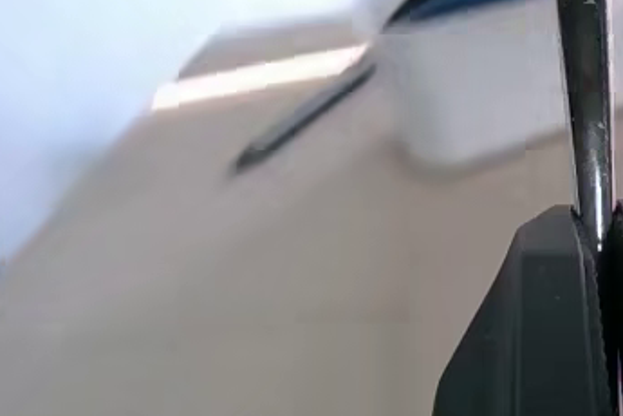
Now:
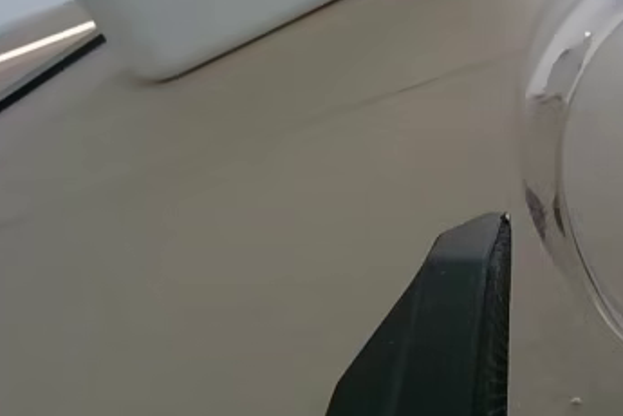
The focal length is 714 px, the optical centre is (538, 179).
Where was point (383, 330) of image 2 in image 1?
on the gripper
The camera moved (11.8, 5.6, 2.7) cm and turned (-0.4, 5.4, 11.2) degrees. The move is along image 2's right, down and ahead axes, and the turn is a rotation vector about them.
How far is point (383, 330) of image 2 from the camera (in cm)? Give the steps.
Same point in image 1: it moves with the camera, so can't triangulate
Estimated depth ≈ 7.3 cm
